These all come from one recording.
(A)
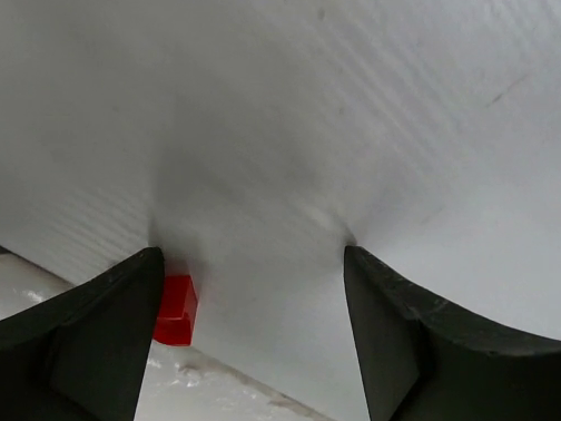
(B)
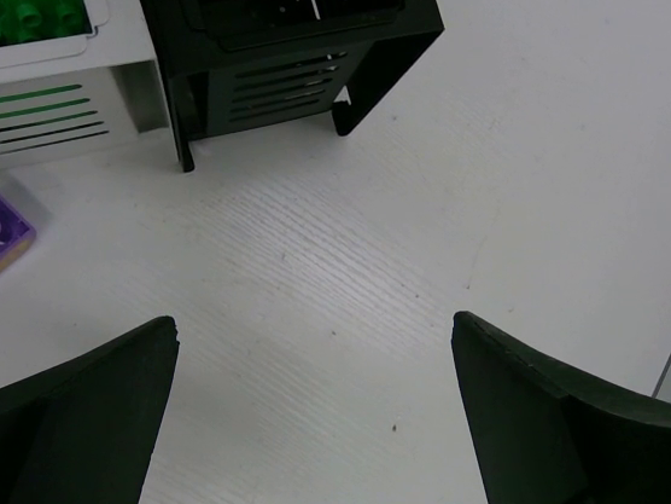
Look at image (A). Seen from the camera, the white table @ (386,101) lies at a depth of 12 cm.
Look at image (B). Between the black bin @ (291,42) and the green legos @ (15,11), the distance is 13 cm.
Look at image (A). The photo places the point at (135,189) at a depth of 13 cm.
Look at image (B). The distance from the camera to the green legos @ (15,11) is 20 cm.
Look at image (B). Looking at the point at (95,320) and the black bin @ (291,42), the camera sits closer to the black bin @ (291,42).
